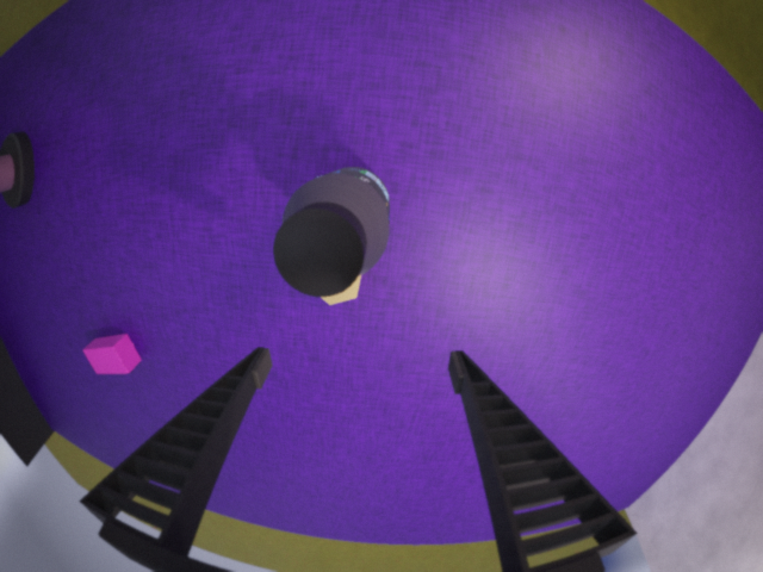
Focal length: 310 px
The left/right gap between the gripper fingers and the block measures 0.263 m to the left.
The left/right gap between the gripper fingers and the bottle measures 0.006 m to the left.
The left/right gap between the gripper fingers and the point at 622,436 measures 0.339 m to the right.
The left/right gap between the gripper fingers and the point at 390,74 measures 0.014 m to the right.
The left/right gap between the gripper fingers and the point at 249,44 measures 0.077 m to the left.
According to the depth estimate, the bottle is 0.093 m from the camera.
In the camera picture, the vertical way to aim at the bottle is up.
